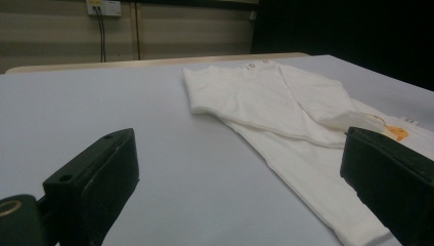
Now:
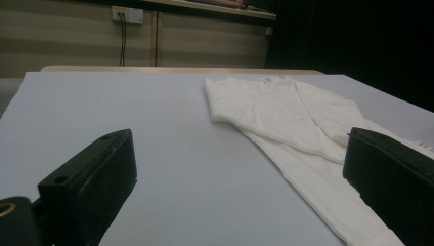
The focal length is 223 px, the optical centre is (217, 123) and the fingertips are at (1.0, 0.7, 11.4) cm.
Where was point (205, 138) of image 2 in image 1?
[185, 132]
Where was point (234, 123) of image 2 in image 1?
[216, 114]
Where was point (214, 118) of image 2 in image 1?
[194, 110]
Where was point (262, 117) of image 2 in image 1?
[245, 105]
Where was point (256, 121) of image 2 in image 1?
[238, 110]
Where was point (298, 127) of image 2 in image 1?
[283, 112]
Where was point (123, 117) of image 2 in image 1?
[104, 115]
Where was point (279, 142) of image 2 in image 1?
[263, 130]
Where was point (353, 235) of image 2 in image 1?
[340, 222]
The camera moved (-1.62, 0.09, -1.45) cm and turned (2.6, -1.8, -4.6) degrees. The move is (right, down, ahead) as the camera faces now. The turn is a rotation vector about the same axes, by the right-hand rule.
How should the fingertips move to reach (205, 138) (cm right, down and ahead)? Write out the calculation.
Match in image 1: (185, 132)
Lens distortion: small
Without the rotation = (185, 132) rotated by (-2.6, 1.8, 4.6) degrees = (191, 140)
Parallax in x = 191 - 205 = -14 px
Pixels from centre = 191 - 217 = -26 px
Depth = (focal length × move right - pixels from centre × move ahead) / parallax = (223 × (-1.62) - (-26) × (-1.45)) / (-14) = (-361.26 - 37.7) / (-14) = -398.96 / (-14) = 28.5 cm
Right of the camera = (x - centre x) × depth / focal length = (205 - 217) × 28.5 / 223 = -1.5 cm
Down from the camera = (y - centre y) × depth / focal length = (138 - 123) × 28.5 / 223 = 1.9 cm
From the fingertips = (right, down, depth) - fingertips = (-1.5, 1.9, 28.5) - (1.0, 0.7, 11.4) = (-2.5, 1.2, 17.1) cm
Would closing now pinch that exact spot? no
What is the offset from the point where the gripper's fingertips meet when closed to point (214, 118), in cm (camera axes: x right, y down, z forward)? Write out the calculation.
Match in image 1: (194, 110)
Lens distortion: small
Without the rotation = (194, 110) rotated by (-2.6, 1.8, 4.6) degrees = (202, 119)
Parallax in x = 202 - 214 = -12 px
Pixels from centre = 202 - 217 = -15 px
Depth = (focal length × move right - pixels from centre × move ahead) / parallax = (223 × (-1.62) - (-15) × (-1.45)) / (-12) = (-361.26 - 21.75) / (-12) = -383.01 / (-12) = 31.9 cm
Right of the camera = (x - centre x) × depth / focal length = (214 - 217) × 31.9 / 223 = -0.4 cm
Down from the camera = (y - centre y) × depth / focal length = (118 - 123) × 31.9 / 223 = -0.7 cm
From the fingertips = (right, down, depth) - fingertips = (-0.4, -0.7, 31.9) - (1.0, 0.7, 11.4) = (-1.4, -1.4, 20.5) cm
Would closing now pinch that exact spot? no
